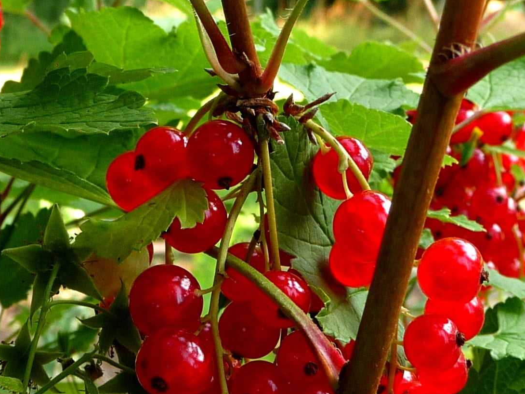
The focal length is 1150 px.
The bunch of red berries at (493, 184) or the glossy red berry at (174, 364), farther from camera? bunch of red berries
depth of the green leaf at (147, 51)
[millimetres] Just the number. 208
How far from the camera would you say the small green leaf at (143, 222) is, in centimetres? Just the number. 14.3
